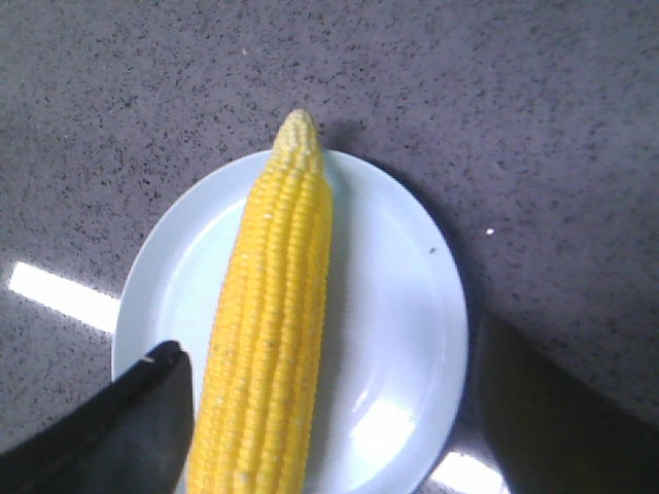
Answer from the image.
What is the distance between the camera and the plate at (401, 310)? ~8.9 inches
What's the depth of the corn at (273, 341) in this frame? ~8.0 inches
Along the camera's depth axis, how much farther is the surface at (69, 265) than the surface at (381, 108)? ~2.5 inches
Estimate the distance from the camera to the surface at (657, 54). ~8.4 inches
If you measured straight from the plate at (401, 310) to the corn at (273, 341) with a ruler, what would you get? ~2.3 inches
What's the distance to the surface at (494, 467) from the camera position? ~7.9 inches
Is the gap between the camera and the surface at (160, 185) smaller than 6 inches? no
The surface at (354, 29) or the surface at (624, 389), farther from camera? the surface at (354, 29)
